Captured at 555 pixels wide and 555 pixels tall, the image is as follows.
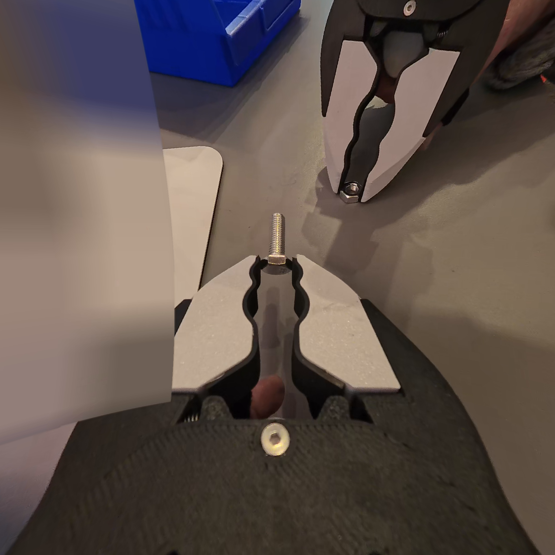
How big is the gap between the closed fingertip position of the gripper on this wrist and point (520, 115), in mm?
265

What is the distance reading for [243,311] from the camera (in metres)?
0.09

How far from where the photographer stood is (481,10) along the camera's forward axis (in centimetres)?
11.9

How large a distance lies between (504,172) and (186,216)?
270mm

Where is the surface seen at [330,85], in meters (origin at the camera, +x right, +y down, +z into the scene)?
(0.037, -0.132, 0.161)

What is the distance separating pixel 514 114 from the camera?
21.0cm

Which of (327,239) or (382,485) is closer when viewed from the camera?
(382,485)

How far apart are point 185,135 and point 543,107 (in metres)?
0.35

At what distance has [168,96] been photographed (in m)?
0.29

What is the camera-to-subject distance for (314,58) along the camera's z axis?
0.28 meters

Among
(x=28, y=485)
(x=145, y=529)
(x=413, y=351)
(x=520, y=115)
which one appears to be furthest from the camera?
(x=520, y=115)

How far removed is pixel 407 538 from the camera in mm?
37

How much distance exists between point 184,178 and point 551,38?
1.013 ft

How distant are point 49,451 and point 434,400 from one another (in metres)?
0.23

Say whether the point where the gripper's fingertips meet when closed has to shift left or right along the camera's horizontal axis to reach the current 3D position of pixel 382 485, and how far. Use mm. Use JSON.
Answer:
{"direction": "right", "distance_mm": 19}

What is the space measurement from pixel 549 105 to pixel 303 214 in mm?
242

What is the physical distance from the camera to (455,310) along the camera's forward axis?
15.4 cm

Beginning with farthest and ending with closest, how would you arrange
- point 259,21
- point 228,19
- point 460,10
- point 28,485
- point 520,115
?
point 228,19 > point 259,21 > point 520,115 > point 28,485 > point 460,10

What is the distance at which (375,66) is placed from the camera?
0.480ft

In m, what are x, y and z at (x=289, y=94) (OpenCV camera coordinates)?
(0.013, -0.208, 0.265)

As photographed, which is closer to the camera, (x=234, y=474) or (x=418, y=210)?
(x=234, y=474)

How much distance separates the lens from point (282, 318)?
16.8 cm

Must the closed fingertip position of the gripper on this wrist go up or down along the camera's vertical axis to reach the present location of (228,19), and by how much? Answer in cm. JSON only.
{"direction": "up", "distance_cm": 37.1}

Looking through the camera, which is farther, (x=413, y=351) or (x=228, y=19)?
(x=228, y=19)

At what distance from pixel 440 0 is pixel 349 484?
211mm

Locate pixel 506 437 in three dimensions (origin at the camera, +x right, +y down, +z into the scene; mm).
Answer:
(124, 87, 126)

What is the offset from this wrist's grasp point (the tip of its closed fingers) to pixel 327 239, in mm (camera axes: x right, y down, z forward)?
(40, -20, 45)
